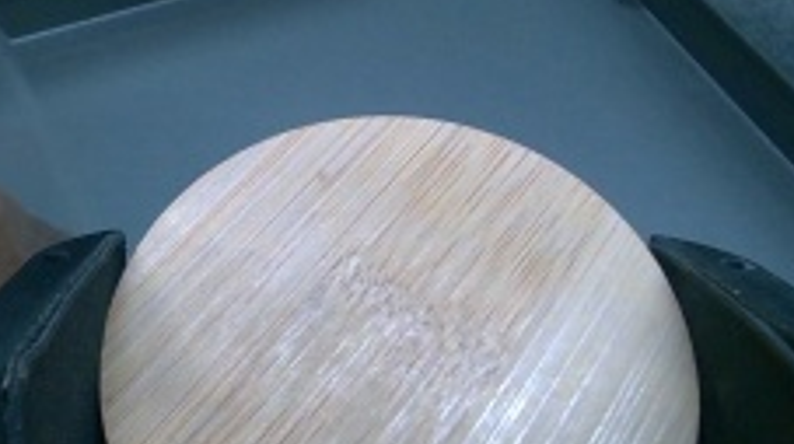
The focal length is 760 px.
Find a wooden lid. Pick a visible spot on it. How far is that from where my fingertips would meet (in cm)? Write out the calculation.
Where the fingertips would meet: pixel (372, 285), depth: about 11.2 cm
Wooden lid: pixel (400, 368), depth: about 8.5 cm
Forward = object depth - fingertip depth = 8.5 - 11.2 = -2.7 cm
Right of the fingertips: about 0.1 cm
Down from the fingertips: about 0.7 cm
Straight-line distance = sqrt(forward^2 + right^2 + down^2) = sqrt((-2.7)^2 + 0.1^2 + 0.7^2) = 2.8 cm
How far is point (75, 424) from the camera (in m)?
0.080
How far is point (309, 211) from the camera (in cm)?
9.4
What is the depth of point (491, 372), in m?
0.084
